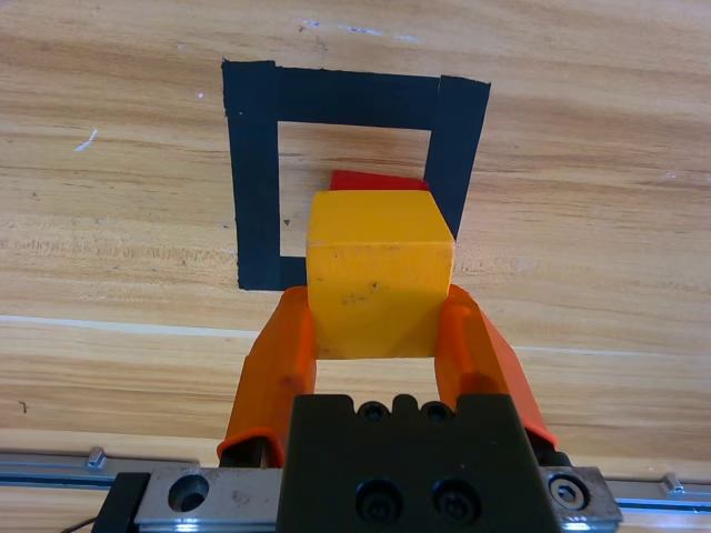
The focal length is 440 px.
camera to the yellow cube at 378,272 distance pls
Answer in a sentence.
The distance from the camera to the yellow cube at 378,272 comes out to 122 millimetres.
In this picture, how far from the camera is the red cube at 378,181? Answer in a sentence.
Looking through the camera, the red cube at 378,181 is about 185 millimetres away.
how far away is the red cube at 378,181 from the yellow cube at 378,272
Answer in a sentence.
A string stretched from the yellow cube at 378,272 to the red cube at 378,181 would measure 75 millimetres.
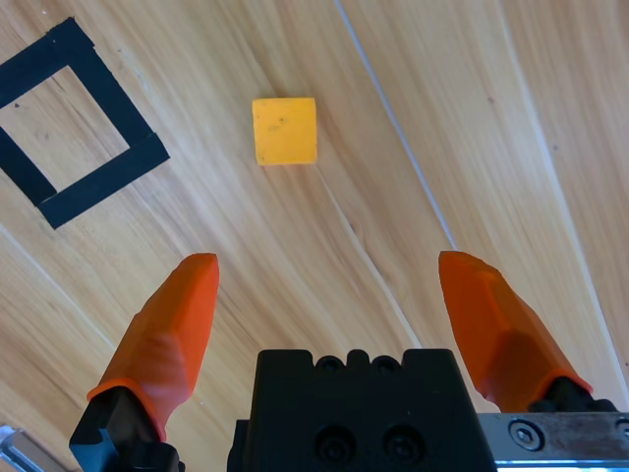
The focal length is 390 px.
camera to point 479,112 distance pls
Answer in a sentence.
The distance from the camera to point 479,112 comes out to 290 millimetres.
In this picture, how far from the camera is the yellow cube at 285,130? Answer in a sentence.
Looking through the camera, the yellow cube at 285,130 is about 240 millimetres away.
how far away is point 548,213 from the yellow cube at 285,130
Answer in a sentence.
A string stretched from the yellow cube at 285,130 to point 548,213 would measure 236 millimetres.
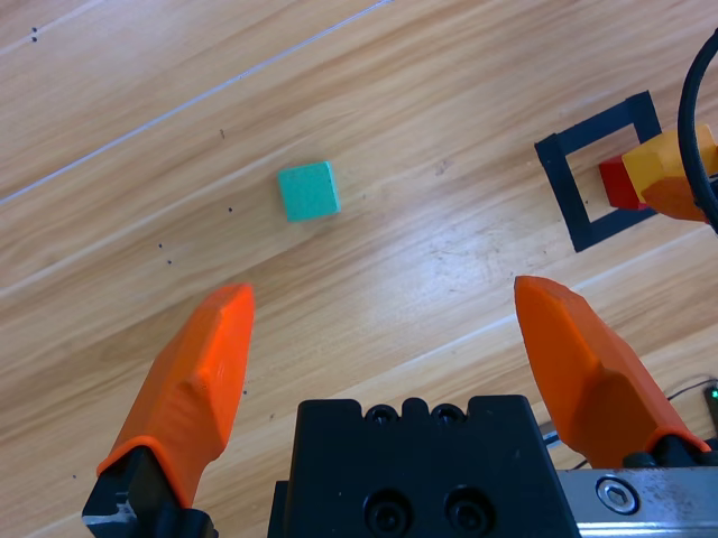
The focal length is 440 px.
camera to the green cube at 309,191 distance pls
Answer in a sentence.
The distance from the camera to the green cube at 309,191 comes out to 333 millimetres.
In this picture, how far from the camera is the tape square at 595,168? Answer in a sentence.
Looking through the camera, the tape square at 595,168 is about 372 millimetres away.
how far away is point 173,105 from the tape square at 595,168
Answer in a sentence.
A string stretched from the tape square at 595,168 to point 173,105 would measure 356 millimetres.
